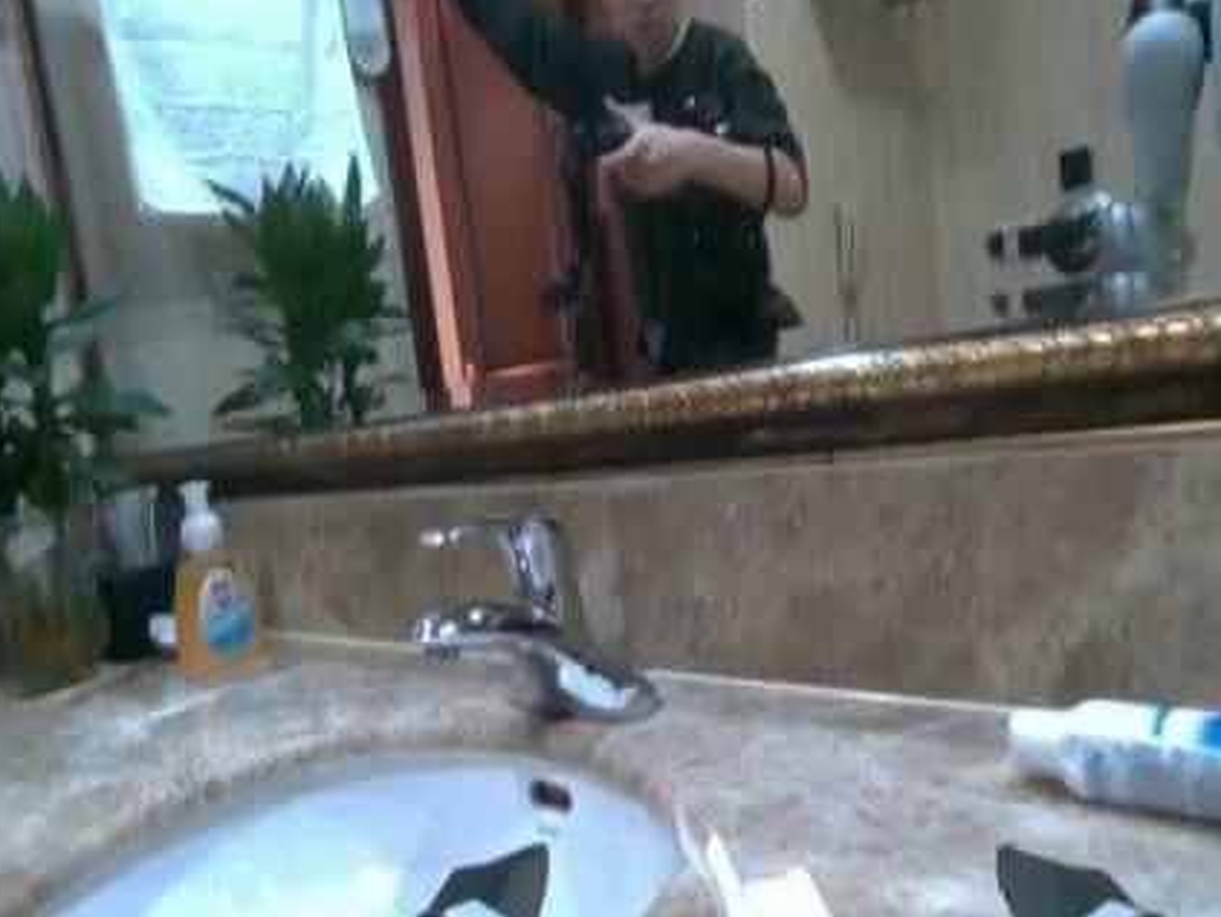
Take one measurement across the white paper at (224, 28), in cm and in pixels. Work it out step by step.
True span ≈ 37.4 cm
Endpoints: (109, 49), (339, 8)
Apparent span = √((339 − 109)² + (49 − 8)²) = 234 px
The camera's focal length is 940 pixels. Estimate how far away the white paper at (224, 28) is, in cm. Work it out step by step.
Distance from the camera = focal length × true span ÷ apparent span = 940 × 37.4 ÷ 234 = 150.2 cm
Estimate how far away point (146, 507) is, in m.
1.18
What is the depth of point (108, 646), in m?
1.15
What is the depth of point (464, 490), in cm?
89.1
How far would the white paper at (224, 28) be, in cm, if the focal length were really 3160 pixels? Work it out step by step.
Distance from the camera = focal length × true span ÷ apparent span = 3160 × 37.4 ÷ 234 = 505.1 cm
